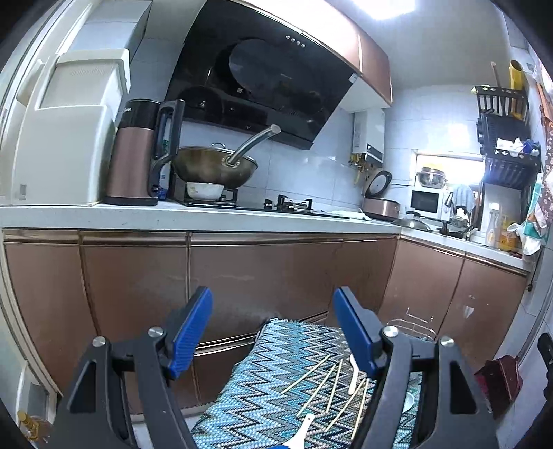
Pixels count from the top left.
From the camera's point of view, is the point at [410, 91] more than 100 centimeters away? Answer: yes
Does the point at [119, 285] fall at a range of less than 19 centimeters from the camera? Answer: no
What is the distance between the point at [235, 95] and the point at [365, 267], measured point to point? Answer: 100.8 centimeters
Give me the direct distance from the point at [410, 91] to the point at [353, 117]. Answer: 74.9 centimeters
